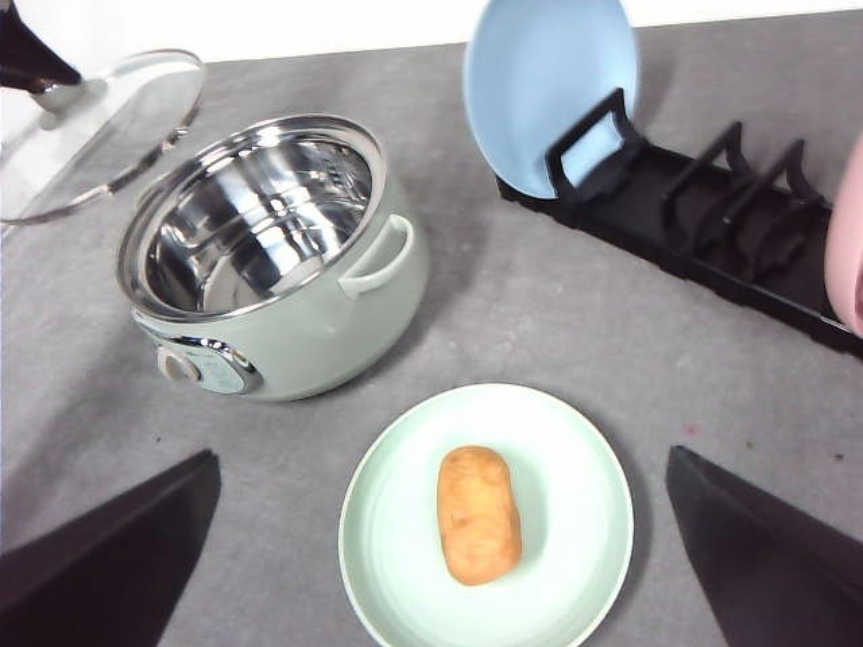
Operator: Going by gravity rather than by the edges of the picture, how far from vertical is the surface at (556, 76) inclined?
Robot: About 22°
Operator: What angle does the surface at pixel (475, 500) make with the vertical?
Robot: About 84°
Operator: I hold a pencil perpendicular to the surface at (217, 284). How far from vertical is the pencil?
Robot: About 58°
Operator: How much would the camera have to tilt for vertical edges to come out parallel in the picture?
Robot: About 49°
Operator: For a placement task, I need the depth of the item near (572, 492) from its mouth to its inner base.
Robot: About 2 cm
